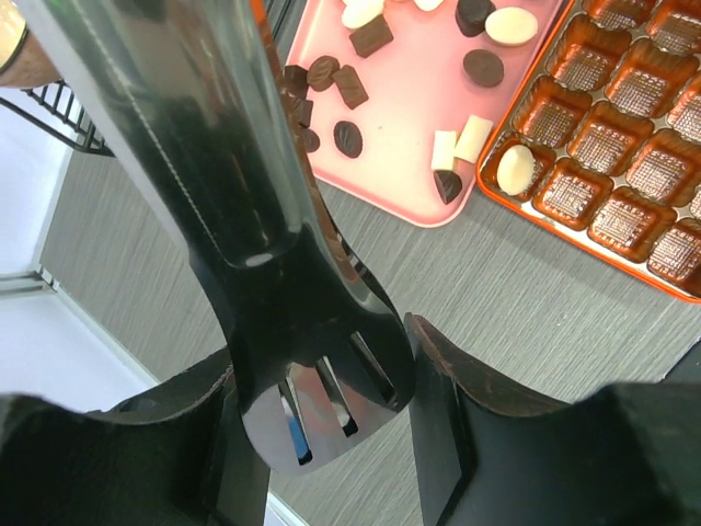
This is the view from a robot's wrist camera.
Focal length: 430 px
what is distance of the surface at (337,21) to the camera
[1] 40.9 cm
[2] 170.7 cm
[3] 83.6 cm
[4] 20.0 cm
[1] 40.9 cm
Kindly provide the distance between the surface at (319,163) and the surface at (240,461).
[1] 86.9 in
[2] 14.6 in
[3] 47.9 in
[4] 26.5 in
[2] 14.6 in
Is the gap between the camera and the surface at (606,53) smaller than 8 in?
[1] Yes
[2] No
[2] No
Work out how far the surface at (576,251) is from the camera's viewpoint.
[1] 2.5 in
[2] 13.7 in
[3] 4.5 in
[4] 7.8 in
[2] 13.7 in
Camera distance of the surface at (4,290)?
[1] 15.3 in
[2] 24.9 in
[2] 24.9 in
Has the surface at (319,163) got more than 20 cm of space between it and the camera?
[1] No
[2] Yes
[2] Yes
